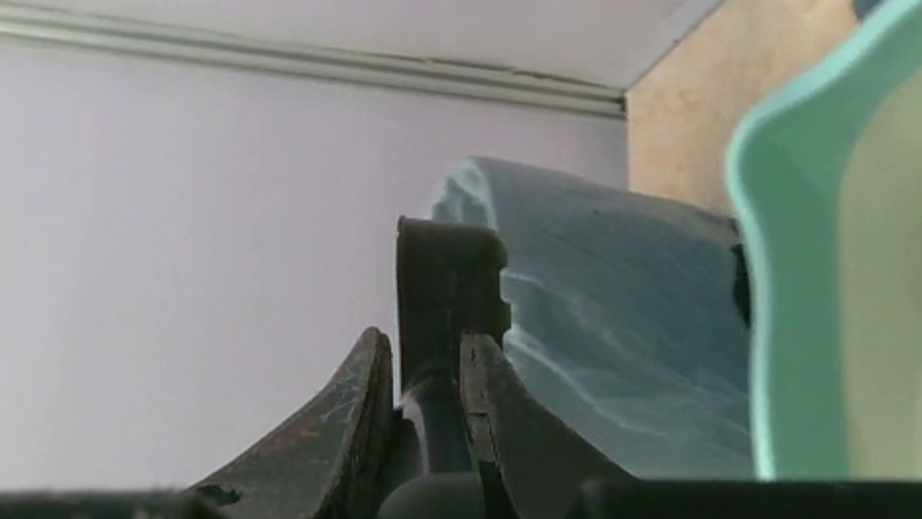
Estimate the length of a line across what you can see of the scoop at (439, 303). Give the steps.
Physical span: about 2.6 cm
Edges: (399, 305), (505, 301)
Apparent span = sqrt((505 - 399)^2 + (305 - 301)^2) = 106 px
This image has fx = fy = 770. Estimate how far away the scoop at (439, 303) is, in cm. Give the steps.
Depth = focal length * physical span / apparent span = 770 * 2.6 / 106 = 18.9 cm
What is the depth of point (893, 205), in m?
0.420
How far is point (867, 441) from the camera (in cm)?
39.7
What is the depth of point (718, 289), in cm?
43.7
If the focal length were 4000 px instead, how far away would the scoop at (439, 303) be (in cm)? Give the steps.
Depth = focal length * physical span / apparent span = 4000 * 2.6 / 106 = 98.1 cm
